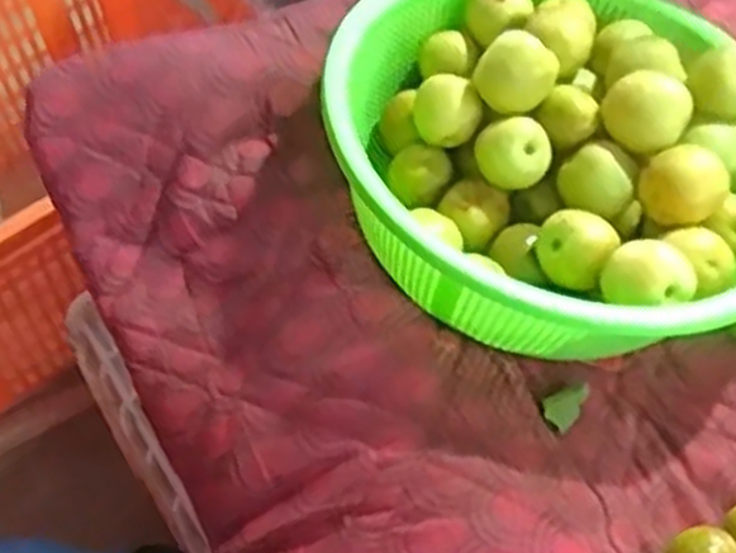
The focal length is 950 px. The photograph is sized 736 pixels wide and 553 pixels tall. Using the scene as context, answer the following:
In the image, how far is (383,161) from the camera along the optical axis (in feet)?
1.94

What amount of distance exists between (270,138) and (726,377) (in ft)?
0.96

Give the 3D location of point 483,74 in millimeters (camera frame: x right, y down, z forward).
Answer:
(62, -110, 532)

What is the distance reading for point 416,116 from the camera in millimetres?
557

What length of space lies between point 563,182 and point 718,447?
0.16 m

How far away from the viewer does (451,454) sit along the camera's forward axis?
466mm

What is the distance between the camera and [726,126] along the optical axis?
552 millimetres

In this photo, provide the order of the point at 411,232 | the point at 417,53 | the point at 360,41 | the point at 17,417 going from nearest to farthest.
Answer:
the point at 411,232 → the point at 360,41 → the point at 417,53 → the point at 17,417

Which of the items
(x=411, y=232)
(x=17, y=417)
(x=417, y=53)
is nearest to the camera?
(x=411, y=232)

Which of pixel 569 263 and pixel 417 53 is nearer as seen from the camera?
pixel 569 263

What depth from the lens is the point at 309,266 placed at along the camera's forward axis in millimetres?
537

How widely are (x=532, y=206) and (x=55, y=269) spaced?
506 mm

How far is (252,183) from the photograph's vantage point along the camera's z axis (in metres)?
0.57

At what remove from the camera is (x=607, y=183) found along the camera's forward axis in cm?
53.1

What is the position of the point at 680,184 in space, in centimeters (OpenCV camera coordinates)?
(16.1, -4.7, 51.0)

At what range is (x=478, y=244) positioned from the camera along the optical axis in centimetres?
54.6

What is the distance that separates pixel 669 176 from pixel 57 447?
732 millimetres

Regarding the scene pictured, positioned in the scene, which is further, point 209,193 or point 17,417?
point 17,417

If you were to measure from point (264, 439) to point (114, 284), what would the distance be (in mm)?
141

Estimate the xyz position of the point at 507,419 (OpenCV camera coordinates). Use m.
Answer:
(0.069, 0.072, 0.485)

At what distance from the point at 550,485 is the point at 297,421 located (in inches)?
5.15

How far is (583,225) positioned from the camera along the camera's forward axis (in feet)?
1.64
